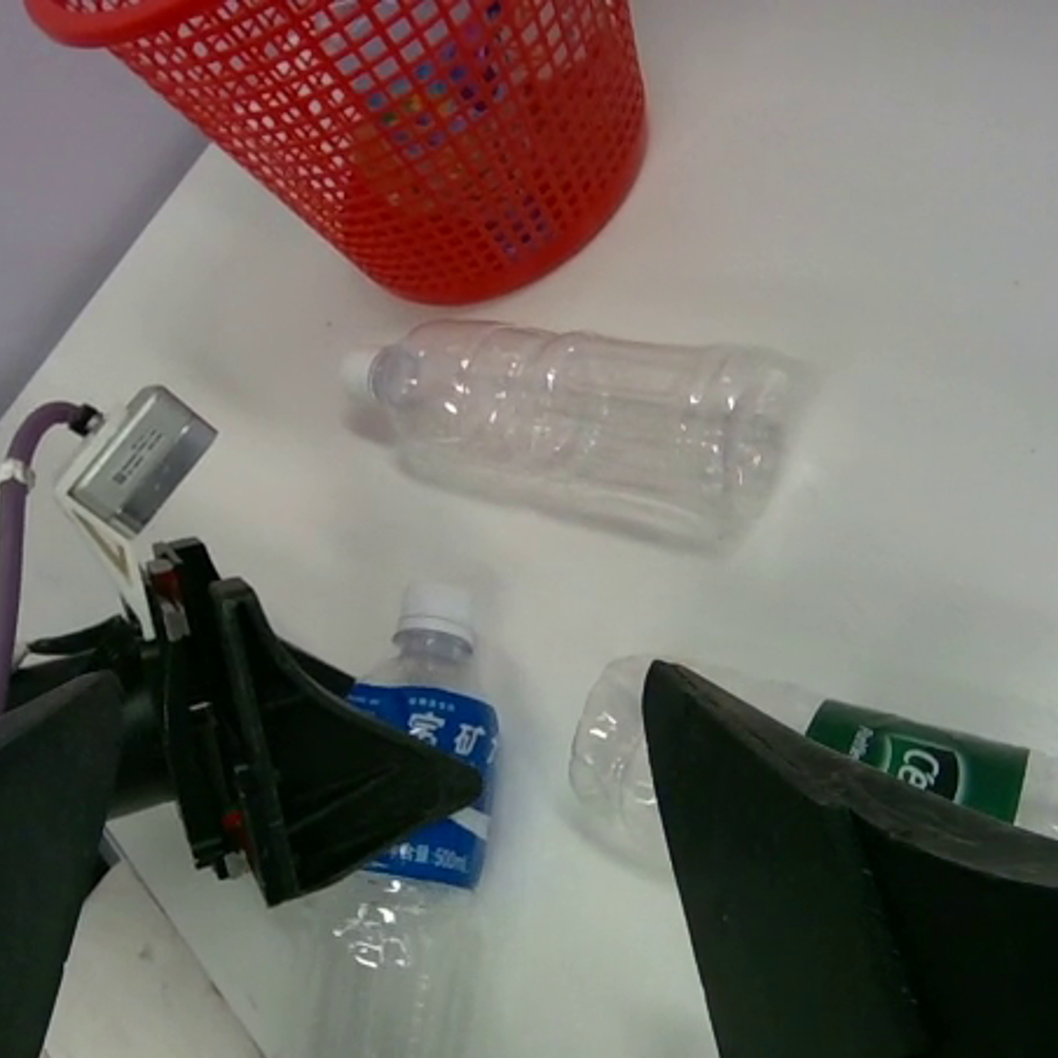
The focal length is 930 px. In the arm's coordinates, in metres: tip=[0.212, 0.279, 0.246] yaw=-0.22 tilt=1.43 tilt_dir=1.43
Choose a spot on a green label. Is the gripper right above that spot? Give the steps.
Green label: at (967, 771)
Spot straight below the gripper: (720, 912)
Offset right in the image: about 0.083 m
Offset up in the image: about 0.018 m
Image right, in the arm's axes = (cos(yaw), sin(yaw)) = (cos(-0.22), sin(-0.22)) = (0.976, -0.218)
Image up, in the arm's axes = (-sin(yaw), cos(yaw)) = (0.218, 0.976)
Move = offset right * image right + offset up * image up = 0.083 * (0.976, -0.218) + 0.018 * (0.218, 0.976) = (0.085, -0.001) m
Target = tip + move = (0.212, 0.279) + (0.085, -0.001) = (0.297, 0.278) m
Distance to move = sqrt(0.085^2 + (-0.001)^2) = 0.085 m
Lined up (within 0.02 m)? 0.085 >= 0.02, so no
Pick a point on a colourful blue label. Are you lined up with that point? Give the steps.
Colourful blue label: at (443, 853)
Spot straight below the gripper: (720, 912)
Offset right in the image: about -0.087 m
Offset up in the image: about 0.024 m
Image right, in the arm's axes = (cos(yaw), sin(yaw)) = (cos(-0.22), sin(-0.22)) = (0.976, -0.218)
Image up, in the arm's axes = (-sin(yaw), cos(yaw)) = (0.218, 0.976)
Move = offset right * image right + offset up * image up = -0.087 * (0.976, -0.218) + 0.024 * (0.218, 0.976) = (-0.080, 0.042) m
Target = tip + move = (0.212, 0.279) + (-0.080, 0.042) = (0.132, 0.321) m
Distance to move = sqrt((-0.080)^2 + 0.042^2) = 0.090 m
Lined up (within 0.02 m)? 0.090 >= 0.02, so no
